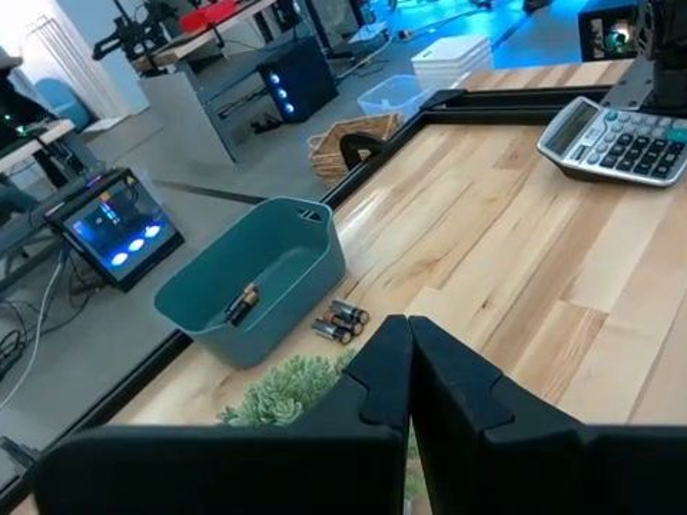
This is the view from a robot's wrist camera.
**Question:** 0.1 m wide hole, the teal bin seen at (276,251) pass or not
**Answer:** no

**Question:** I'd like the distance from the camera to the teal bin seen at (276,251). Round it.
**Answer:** About 62 cm.

